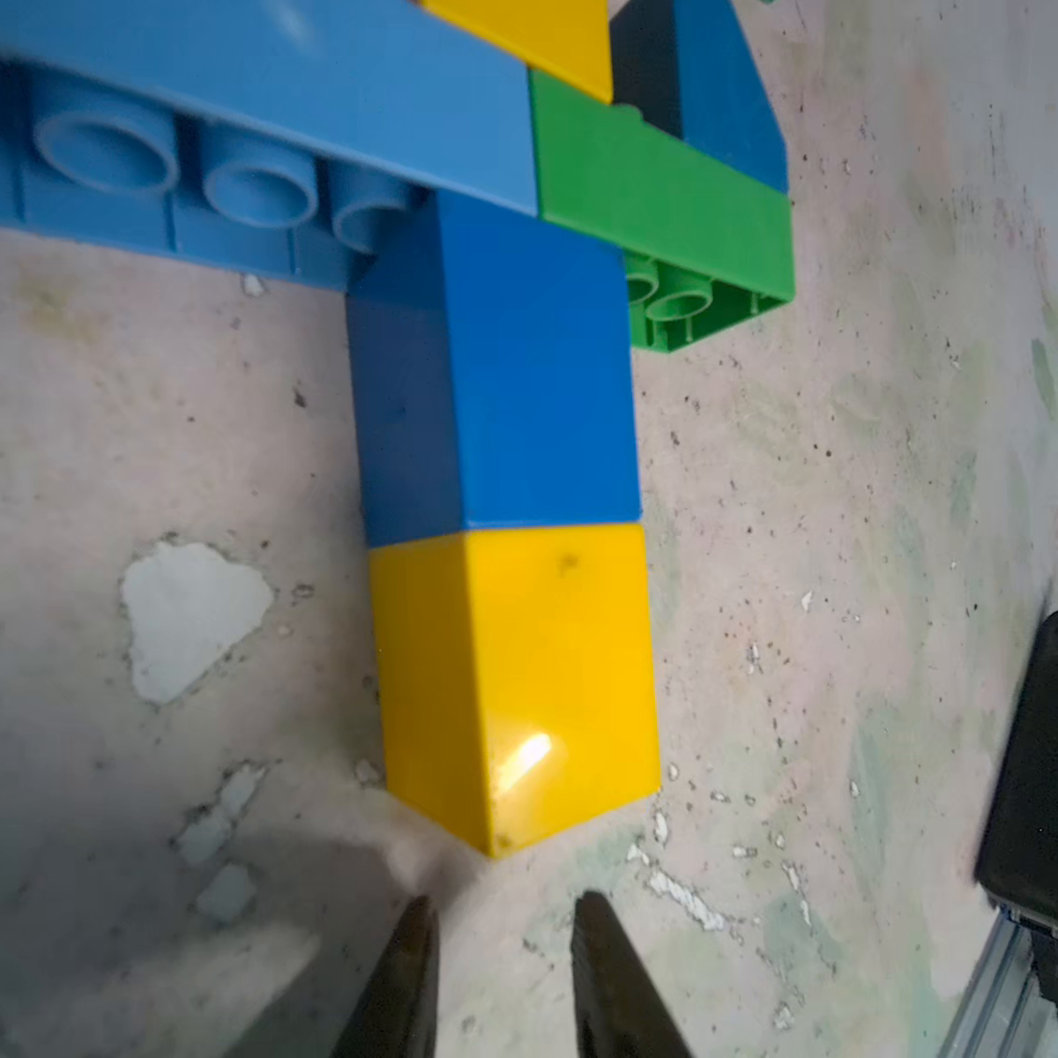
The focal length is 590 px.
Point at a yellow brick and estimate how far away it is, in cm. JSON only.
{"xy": [511, 614], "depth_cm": 7.8}
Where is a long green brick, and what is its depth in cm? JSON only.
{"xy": [699, 226], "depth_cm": 9.6}
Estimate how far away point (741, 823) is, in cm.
15.4
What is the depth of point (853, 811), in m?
0.19
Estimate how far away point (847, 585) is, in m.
0.19
